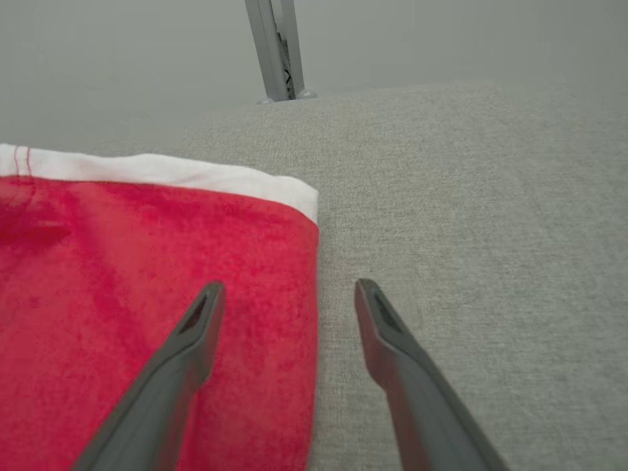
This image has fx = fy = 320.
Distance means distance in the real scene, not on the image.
Distance (the point at (475, 105), the point at (621, 190))	0.104 m.
d(the point at (433, 118), the point at (348, 365))	0.179 m.
depth at the point at (454, 362)	0.112 m.
front-most of the point at (561, 335), the point at (475, 105)	The point at (561, 335).
viewer distance to the point at (621, 190)	0.163 m.
extra depth of the point at (433, 118) over the point at (348, 365)	0.111 m.
the point at (284, 380) depth from viewpoint	0.097 m.
